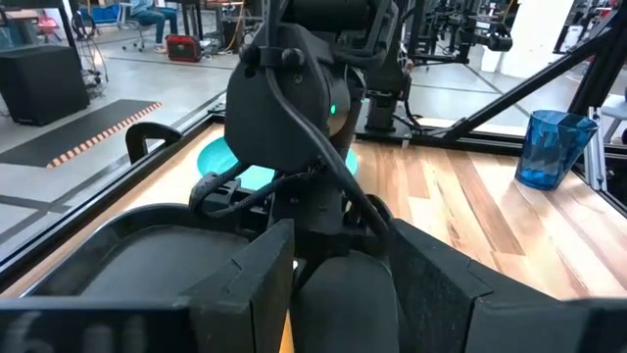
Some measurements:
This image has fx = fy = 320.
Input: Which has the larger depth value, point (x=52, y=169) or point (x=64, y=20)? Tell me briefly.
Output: Point (x=64, y=20), it's more distant.
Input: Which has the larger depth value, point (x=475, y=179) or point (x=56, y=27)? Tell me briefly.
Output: Point (x=56, y=27), it's more distant.
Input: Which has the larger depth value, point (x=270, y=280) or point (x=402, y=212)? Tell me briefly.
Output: Point (x=402, y=212), it's more distant.
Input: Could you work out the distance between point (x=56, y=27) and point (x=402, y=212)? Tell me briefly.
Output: I'd say 4581mm.
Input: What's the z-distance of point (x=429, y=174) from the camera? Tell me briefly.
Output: Roughly 555mm from the viewpoint.
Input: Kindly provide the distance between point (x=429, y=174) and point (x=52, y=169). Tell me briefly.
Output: About 2555mm apart.
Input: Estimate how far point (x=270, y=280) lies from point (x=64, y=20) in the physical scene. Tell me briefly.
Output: My estimate is 4558mm.
